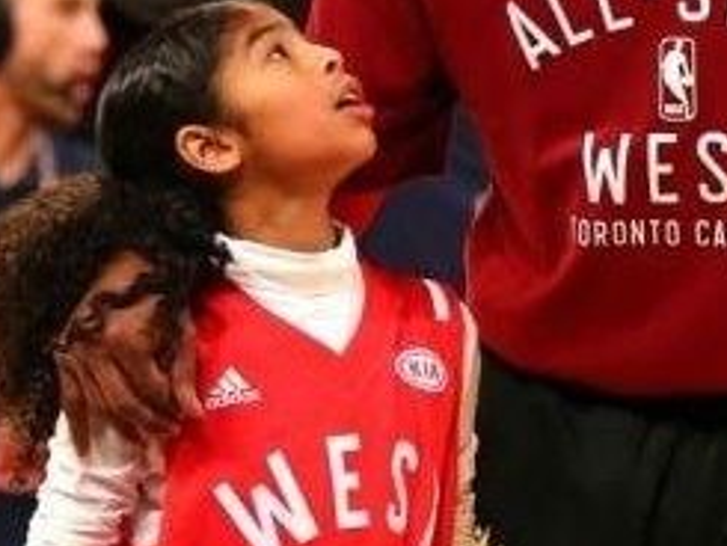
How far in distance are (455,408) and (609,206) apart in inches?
25.1

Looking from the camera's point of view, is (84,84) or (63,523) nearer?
(63,523)

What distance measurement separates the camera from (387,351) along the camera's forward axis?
317 inches

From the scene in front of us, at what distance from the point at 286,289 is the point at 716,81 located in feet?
3.01

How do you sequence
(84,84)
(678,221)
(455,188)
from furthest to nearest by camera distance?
1. (84,84)
2. (455,188)
3. (678,221)

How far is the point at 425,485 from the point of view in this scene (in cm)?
794

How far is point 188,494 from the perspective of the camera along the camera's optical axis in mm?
7922

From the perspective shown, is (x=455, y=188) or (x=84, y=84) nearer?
(x=455, y=188)

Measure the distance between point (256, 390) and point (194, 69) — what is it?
37 cm

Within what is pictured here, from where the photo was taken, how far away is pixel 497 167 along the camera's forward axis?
25.2 feet

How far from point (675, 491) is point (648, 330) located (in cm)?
18

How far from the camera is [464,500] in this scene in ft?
26.0

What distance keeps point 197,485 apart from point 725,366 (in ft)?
2.45

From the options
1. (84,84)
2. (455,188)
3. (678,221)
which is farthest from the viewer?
(84,84)

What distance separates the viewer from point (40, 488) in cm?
817

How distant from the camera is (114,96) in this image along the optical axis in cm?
827

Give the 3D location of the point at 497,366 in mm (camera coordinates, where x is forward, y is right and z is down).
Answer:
(7840, 133, 93)

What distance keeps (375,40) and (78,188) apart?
0.47 metres

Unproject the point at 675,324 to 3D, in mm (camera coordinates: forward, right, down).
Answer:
(7366, 292, 49)

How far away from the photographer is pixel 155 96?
8.17 m

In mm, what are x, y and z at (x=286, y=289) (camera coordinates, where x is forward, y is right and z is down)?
(8111, -80, 17)

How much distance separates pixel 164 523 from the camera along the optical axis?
7.95 m

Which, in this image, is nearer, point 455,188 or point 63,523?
point 63,523
